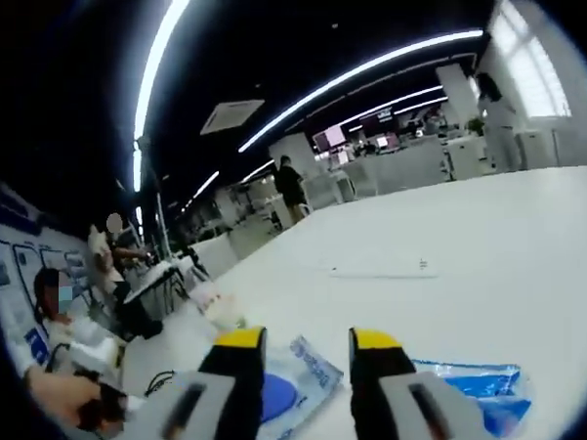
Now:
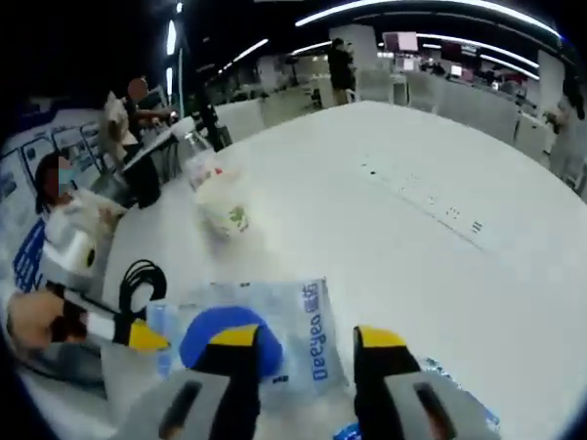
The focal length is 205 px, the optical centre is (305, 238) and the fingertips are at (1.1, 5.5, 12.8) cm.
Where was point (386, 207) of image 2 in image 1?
[352, 287]
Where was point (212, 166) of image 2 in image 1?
[213, 293]
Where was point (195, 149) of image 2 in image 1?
[196, 280]
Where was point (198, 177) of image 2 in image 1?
[204, 302]
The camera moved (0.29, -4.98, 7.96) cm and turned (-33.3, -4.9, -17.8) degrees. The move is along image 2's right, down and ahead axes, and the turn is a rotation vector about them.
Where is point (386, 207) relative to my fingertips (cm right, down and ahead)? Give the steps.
In image 1: (352, 287)
Lens distortion: too large to triangulate
Depth ~ 27.3 cm
Right of the camera ~ 11.4 cm
Down from the camera ~ -4.3 cm
From the fingertips = (right, down, depth) - fingertips = (11.4, -4.3, 27.3) - (1.1, 5.5, 12.8) = (10.3, -9.8, 14.5) cm
Between the fingers? no
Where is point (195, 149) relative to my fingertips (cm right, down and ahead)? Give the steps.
In image 1: (196, 280)
Lens distortion: too large to triangulate
Depth ~ 23.4 cm
Right of the camera ~ -15.2 cm
Down from the camera ~ -12.3 cm
From the fingertips = (right, down, depth) - fingertips = (-15.2, -12.3, 23.4) - (1.1, 5.5, 12.8) = (-16.3, -17.8, 10.6) cm
Between the fingers? no
